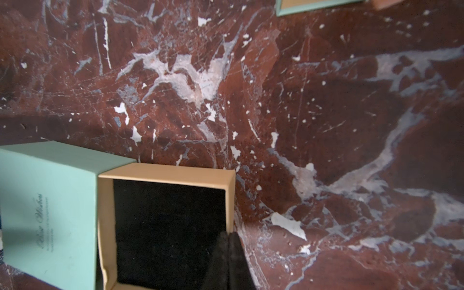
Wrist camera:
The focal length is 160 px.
To line the gripper up with the mint-green sleeve at <50, 195>, it should move twelve centimetres left and one centimetre up.
The remaining forward travel before the fingers are even with the mint-green sleeve at <50, 195> is two centimetres.
